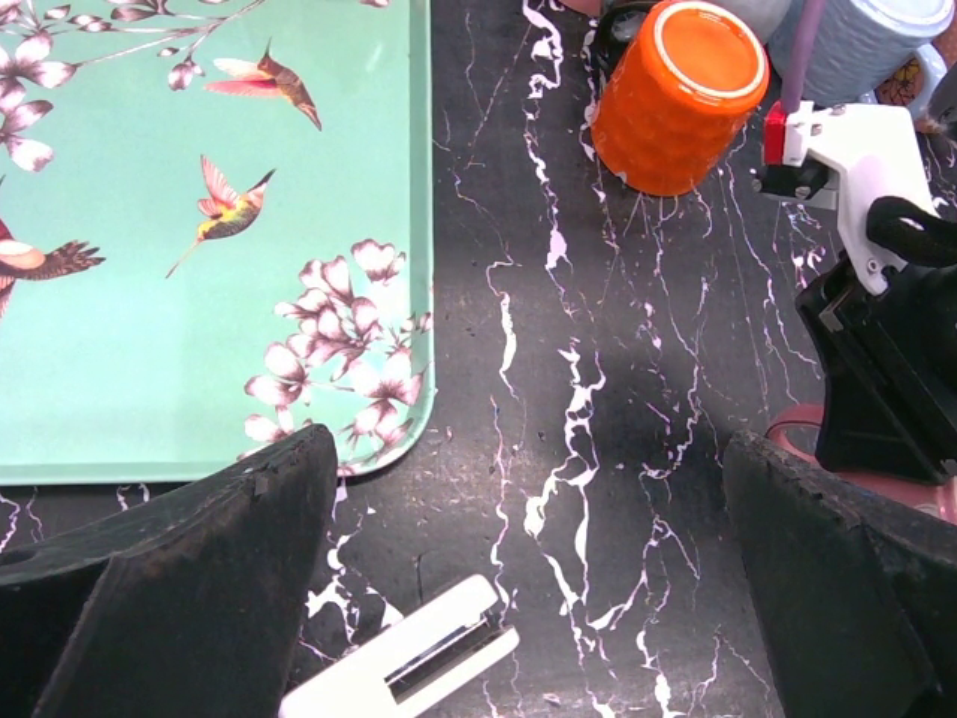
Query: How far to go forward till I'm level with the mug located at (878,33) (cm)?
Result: Around 36.8 cm.
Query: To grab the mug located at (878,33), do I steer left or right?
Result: Right.
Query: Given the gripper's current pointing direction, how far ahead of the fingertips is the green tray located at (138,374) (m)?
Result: Around 0.115 m.
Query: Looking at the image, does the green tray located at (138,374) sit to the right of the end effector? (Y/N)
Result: N.
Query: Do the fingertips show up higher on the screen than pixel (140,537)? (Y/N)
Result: Y.
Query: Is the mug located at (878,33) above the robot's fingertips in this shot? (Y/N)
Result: Y.
